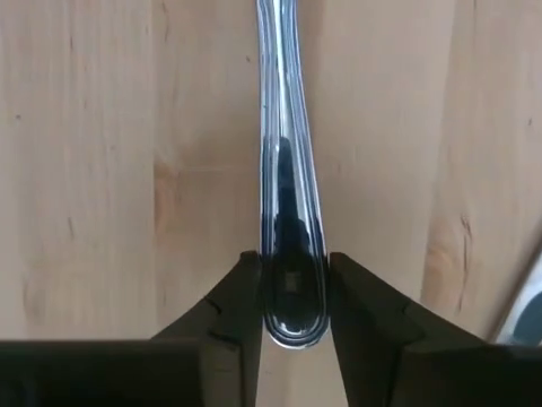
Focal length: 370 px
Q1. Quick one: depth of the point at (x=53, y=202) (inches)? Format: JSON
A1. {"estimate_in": 4.6}

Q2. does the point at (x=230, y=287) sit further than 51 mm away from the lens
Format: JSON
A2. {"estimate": true}

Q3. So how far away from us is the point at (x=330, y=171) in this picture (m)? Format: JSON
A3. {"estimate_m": 0.117}

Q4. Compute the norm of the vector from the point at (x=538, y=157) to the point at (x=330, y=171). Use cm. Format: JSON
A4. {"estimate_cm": 6.7}

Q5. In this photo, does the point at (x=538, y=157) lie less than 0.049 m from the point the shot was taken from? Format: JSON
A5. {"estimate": false}

